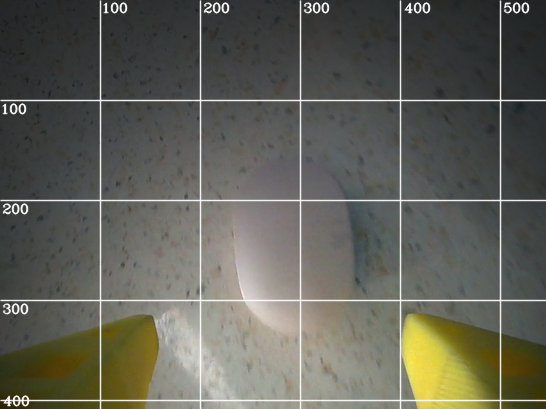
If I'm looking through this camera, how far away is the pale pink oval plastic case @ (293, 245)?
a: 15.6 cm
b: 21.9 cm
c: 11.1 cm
c

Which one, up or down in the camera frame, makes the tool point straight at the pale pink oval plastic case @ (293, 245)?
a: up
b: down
a

